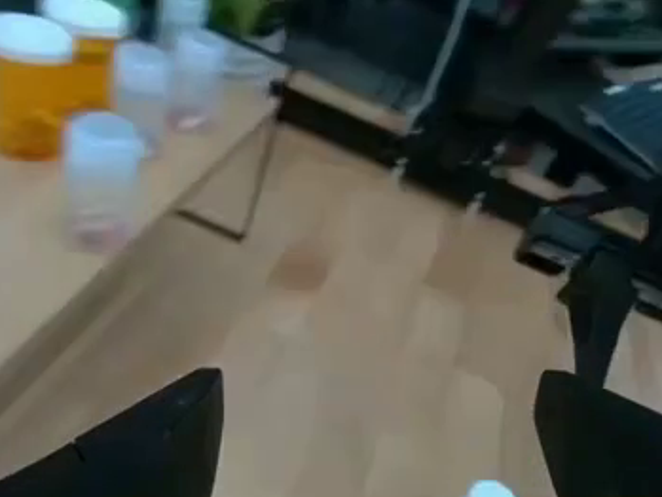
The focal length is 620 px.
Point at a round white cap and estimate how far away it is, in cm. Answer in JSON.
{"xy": [90, 16], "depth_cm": 34.6}
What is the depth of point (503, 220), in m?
0.82
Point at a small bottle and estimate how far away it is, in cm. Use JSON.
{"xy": [101, 156], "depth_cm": 28.4}
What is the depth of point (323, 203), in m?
0.70
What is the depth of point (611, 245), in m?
0.36
